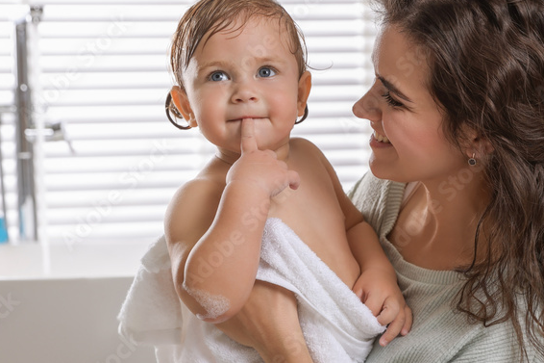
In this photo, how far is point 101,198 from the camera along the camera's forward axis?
10.9 ft

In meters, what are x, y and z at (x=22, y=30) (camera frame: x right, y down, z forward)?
(-0.77, -0.46, 2.66)

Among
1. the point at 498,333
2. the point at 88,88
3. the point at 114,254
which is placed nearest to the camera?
the point at 498,333

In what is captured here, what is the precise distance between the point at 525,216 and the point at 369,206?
352 mm

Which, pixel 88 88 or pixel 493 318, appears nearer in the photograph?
pixel 493 318

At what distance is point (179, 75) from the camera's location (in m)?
1.18

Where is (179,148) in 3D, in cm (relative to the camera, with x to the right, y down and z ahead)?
(-37, -13, 340)

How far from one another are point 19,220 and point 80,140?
58 cm

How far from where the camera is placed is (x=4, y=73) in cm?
326

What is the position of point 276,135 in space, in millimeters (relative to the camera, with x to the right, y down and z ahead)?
(6, -61, 1119)

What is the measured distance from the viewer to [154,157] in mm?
3362

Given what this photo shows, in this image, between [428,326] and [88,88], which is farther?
[88,88]

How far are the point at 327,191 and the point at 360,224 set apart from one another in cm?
7

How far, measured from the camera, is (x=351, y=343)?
3.55 feet

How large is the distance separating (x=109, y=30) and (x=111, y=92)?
239 mm

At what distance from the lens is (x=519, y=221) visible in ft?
3.39

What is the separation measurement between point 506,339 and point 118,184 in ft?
8.22

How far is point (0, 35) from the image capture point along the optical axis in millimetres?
3252

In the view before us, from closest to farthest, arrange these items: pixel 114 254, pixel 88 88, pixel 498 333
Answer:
pixel 498 333
pixel 114 254
pixel 88 88

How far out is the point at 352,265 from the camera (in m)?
1.16

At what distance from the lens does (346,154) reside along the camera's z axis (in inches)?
136

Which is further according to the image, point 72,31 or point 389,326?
point 72,31

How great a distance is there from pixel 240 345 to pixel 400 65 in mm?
415
